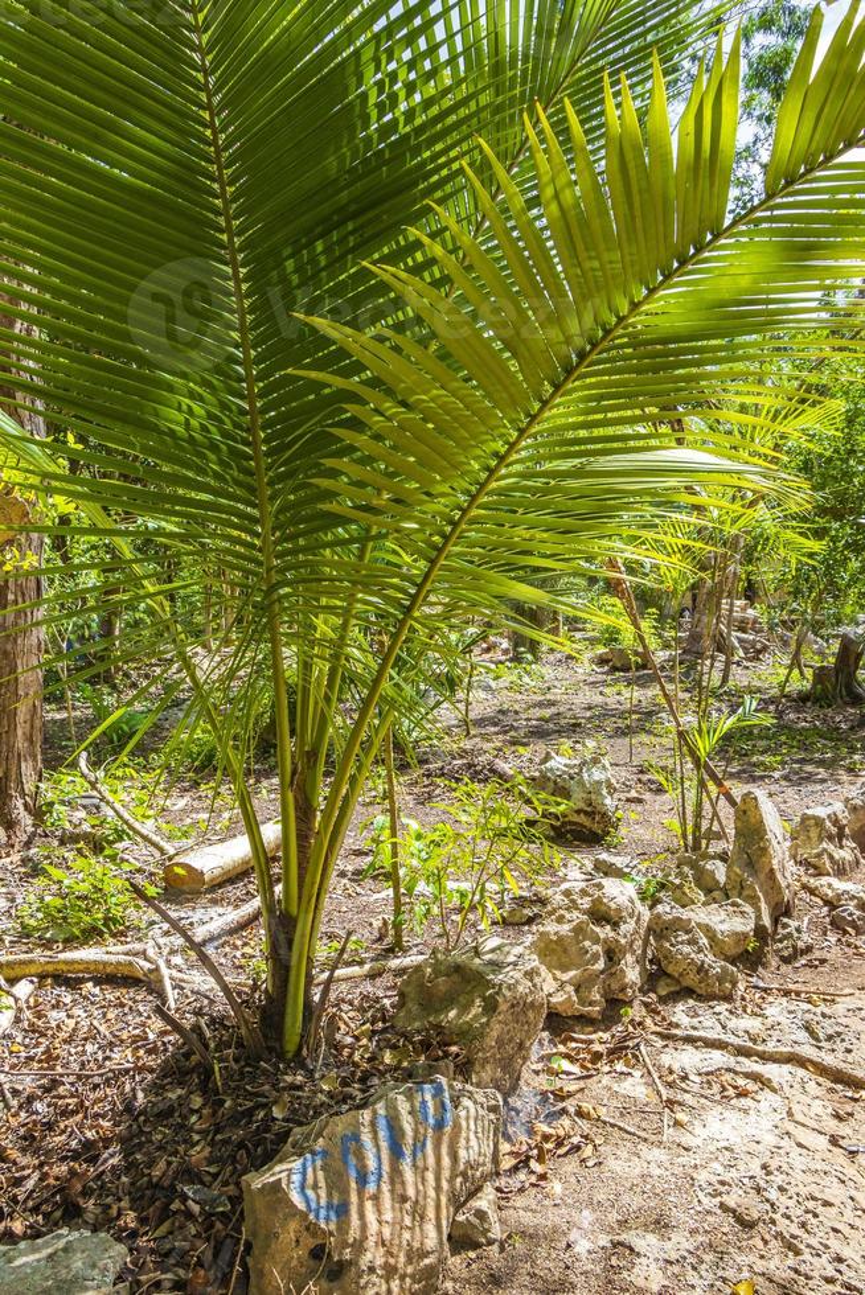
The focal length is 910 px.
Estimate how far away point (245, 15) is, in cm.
135.3
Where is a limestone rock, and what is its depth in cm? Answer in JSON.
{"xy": [479, 1006], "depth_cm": 206.5}
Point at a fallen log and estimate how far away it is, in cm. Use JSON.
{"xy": [218, 860], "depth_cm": 341.3}
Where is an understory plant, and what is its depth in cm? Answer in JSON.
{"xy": [78, 900], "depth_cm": 297.0}
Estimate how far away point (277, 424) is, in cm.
144.1
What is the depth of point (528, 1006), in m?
2.078
